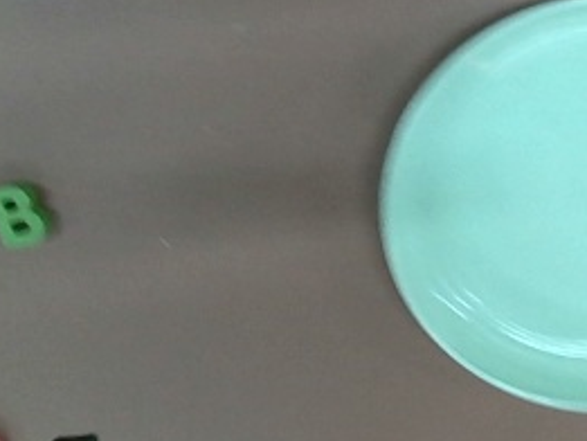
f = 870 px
Which is closer to the camera if you compare the surface at (14,399) and the surface at (342,273)?
a) the surface at (14,399)
b) the surface at (342,273)
-> b
Can you tell if the surface at (394,336) is more than 87 cm away from the camera?
a) No
b) Yes
-> a
How long would a straight line from the surface at (342,273) to the surface at (14,399) be?
a) 33.3 cm
b) 93.2 cm
c) 19.9 cm
d) 55.7 cm
-> c
Could you estimate how far the surface at (239,84) is from the camera?
a) 40.8 cm
b) 63.1 cm
c) 97.5 cm
-> a
What is the distance between the surface at (145,16) and the surface at (579,86), measured point to point?
a) 39.6 cm
b) 20.0 cm
-> b
depth of the surface at (145,16)
a) 22.8 cm
b) 40.5 cm
-> b
What distance separates the surface at (448,178) from the camera?
a) 39.8 cm
b) 19.0 cm
c) 27.5 cm
-> a
How far does the surface at (579,86) lie from the point of view of this shot?
a) 22.9 cm
b) 37.1 cm
c) 8.7 cm
d) 14.2 cm
-> b
